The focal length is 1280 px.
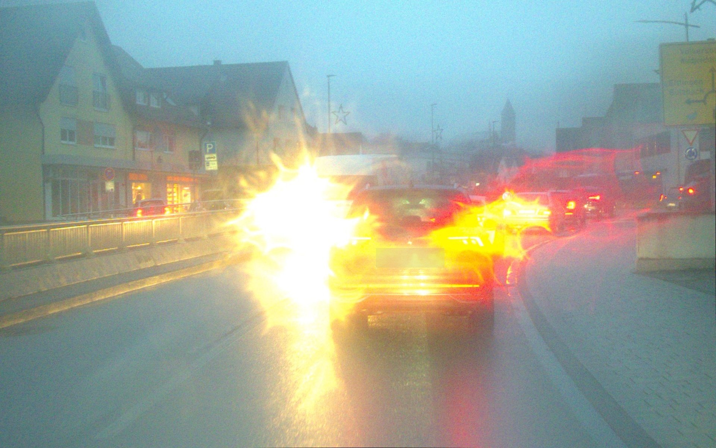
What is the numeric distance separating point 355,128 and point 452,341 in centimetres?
237

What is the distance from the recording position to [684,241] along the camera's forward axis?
72.0 ft

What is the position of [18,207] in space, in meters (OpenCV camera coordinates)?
(-17.73, -0.62, 67.19)

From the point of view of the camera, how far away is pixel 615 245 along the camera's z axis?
22.9 m

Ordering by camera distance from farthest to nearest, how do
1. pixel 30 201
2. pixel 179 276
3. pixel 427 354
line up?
1. pixel 30 201
2. pixel 179 276
3. pixel 427 354

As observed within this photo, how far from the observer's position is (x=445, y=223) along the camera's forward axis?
13.1 m

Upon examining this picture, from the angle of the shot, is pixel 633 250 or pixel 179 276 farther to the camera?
pixel 179 276

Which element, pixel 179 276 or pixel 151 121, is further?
pixel 151 121

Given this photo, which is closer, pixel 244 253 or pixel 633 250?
pixel 633 250

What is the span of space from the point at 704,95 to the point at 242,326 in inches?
432

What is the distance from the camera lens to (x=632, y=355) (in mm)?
11940

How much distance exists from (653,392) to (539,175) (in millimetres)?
49010

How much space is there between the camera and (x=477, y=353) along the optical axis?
12860mm

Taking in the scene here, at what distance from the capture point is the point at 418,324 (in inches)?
512

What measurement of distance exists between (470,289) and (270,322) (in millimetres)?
3515

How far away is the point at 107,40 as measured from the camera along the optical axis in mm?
73231

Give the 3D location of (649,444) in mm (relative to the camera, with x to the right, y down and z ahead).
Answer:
(1820, 1380, 7907)

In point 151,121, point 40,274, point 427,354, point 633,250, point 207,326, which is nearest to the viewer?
point 427,354

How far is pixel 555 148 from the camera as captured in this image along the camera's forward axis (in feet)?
75.5

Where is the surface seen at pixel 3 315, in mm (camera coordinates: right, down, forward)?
(-4447, 1205, 16149)

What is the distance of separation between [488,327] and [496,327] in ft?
0.34

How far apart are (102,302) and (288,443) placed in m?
11.9

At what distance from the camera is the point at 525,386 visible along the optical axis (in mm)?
10558
